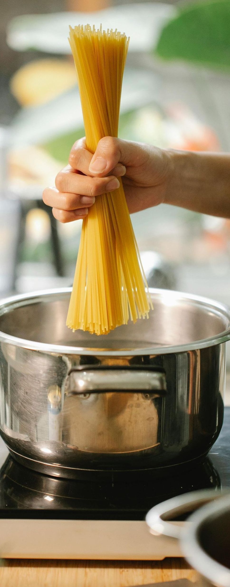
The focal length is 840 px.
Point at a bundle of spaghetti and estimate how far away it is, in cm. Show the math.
Position in the image: (109, 212)
Endpoints: (99, 29), (109, 330)
Span in the image = √((109 − 99)² + (330 − 29)²) = 301 px
Physical span ≈ 25.9 cm
Depth = focal length × physical span ÷ span in the image = 840 × 25.9 ÷ 301 = 72.3 cm
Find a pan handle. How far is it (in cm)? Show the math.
Position in the image: (117, 380)
Endpoints: (69, 378), (165, 381)
Span in the image = √((165 − 69)² + (381 − 378)²) = 96 px
Physical span ≈ 7.3 cm
Depth = focal length × physical span ÷ span in the image = 840 × 7.3 ÷ 96 = 63.9 cm
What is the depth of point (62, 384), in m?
0.65
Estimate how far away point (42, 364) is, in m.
0.65
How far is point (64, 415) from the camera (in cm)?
65.4
